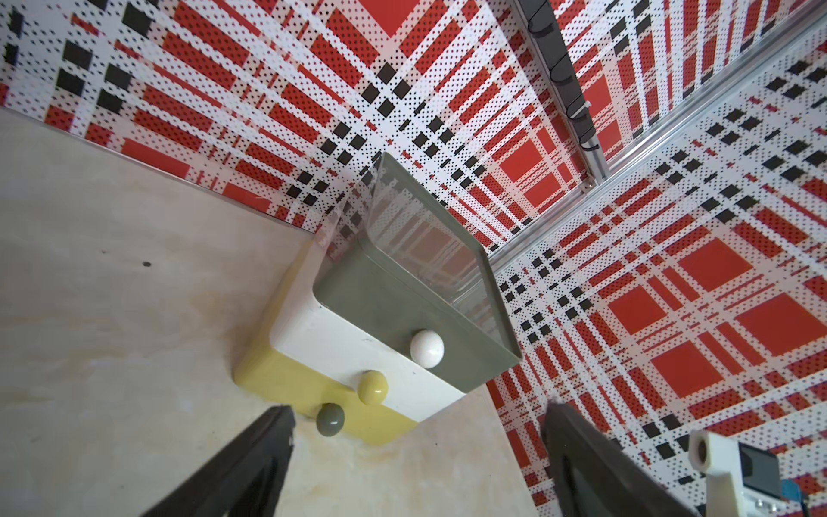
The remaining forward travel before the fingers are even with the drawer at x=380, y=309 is 12.1 centimeters.
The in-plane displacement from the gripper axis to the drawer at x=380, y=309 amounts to 2.9 centimeters to the left and 4.8 centimeters down.
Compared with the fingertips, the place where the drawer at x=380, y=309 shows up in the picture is higher.
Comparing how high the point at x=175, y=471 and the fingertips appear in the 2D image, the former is lower.
